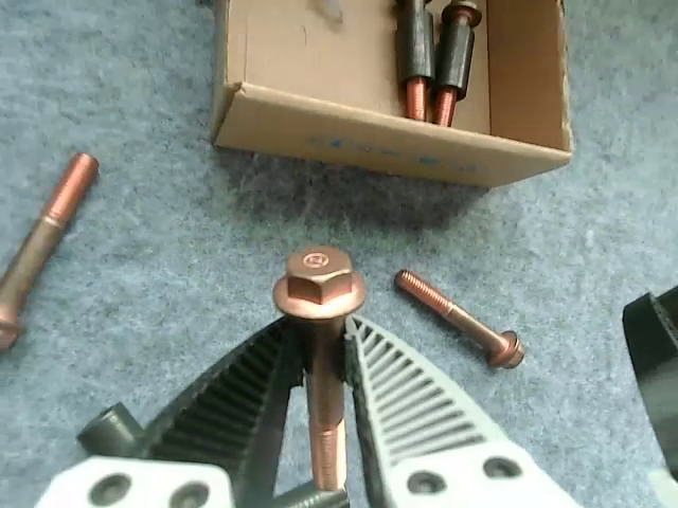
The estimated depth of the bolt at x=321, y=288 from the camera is 4.0 in.
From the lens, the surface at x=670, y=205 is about 12.5 in away.
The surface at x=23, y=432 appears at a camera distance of 6.6 in.
